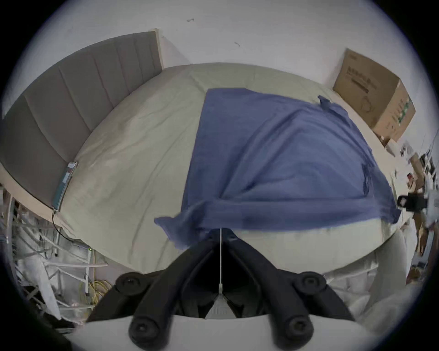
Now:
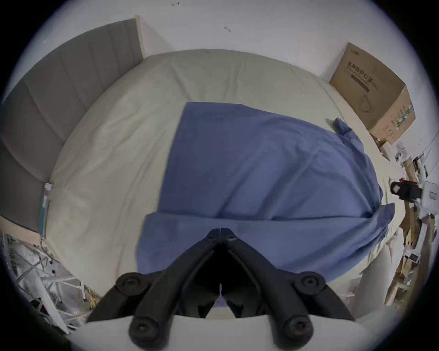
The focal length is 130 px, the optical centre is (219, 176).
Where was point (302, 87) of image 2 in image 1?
[305, 92]
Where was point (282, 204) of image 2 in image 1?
[290, 173]
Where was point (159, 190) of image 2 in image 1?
[187, 159]
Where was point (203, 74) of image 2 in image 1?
[218, 82]
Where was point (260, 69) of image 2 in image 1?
[267, 78]
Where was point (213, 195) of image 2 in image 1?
[233, 162]
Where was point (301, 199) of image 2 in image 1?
[307, 170]
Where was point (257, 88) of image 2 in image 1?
[265, 93]
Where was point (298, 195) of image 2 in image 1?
[304, 167]
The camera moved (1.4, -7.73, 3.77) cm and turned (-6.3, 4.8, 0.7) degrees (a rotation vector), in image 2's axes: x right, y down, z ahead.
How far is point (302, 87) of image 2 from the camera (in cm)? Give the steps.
Same point in image 1: (305, 92)
Lens distortion: too large to triangulate
Depth by eye ≈ 40.6 cm
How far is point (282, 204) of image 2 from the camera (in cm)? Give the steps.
Same point in image 1: (290, 173)
Lens distortion: too large to triangulate
Depth by eye ≈ 18.8 cm
